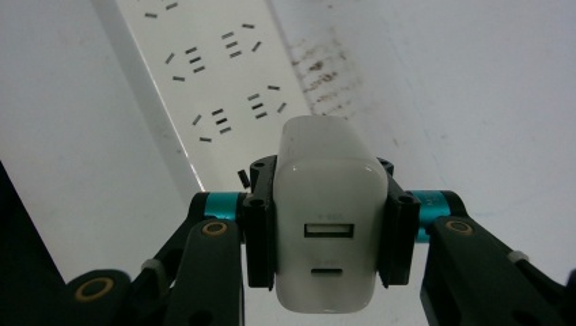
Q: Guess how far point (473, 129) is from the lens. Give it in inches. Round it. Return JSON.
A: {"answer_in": 9}
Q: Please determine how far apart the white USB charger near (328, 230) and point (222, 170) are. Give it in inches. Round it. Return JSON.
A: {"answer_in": 5}
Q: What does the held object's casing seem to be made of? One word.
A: Plastic
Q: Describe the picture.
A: A black gripper with teal parts holds a white charger with two ports above a pale surface that has small dark slots and some brownish marks.
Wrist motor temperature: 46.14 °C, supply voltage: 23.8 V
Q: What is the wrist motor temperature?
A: The wrist motor temperature is 46.14 °C.
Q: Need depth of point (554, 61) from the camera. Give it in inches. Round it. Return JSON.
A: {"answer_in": 9}
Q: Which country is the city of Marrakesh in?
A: Marrakesh is in Morocco.
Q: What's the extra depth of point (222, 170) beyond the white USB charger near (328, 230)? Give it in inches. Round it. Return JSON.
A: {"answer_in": 4}
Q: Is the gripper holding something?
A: Yes, it is.
